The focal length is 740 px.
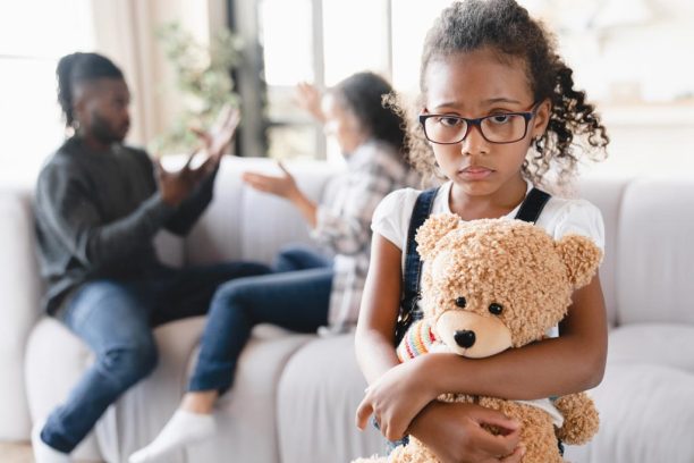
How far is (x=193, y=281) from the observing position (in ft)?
7.77

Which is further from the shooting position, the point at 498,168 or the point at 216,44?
the point at 216,44

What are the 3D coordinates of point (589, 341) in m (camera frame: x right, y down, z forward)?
(0.29, 0.13, 0.88)

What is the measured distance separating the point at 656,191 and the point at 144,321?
1516mm

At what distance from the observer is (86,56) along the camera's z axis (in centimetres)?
220

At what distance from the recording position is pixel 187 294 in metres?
2.34

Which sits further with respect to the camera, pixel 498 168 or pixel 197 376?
pixel 197 376

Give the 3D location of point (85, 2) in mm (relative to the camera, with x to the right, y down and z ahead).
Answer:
(-1341, -1173, 3783)

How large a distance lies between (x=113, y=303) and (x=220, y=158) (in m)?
0.53

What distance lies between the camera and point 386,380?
34.4 inches

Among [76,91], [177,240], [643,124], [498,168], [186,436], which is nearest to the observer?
[498,168]

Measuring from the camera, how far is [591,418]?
937 millimetres

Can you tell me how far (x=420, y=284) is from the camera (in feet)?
3.33

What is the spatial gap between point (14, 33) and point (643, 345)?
311 cm

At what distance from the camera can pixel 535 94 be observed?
3.23ft

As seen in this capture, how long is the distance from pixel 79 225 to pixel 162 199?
248 mm

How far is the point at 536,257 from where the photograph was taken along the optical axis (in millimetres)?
808

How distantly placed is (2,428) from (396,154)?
151cm

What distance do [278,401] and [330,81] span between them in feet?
9.13

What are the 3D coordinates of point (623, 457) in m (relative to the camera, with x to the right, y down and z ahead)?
(0.57, 0.47, 1.52)

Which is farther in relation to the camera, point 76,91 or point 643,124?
point 643,124

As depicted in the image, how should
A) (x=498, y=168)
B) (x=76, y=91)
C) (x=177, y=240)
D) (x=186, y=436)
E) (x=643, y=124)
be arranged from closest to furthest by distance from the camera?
(x=498, y=168), (x=186, y=436), (x=76, y=91), (x=177, y=240), (x=643, y=124)

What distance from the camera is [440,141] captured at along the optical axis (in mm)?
951
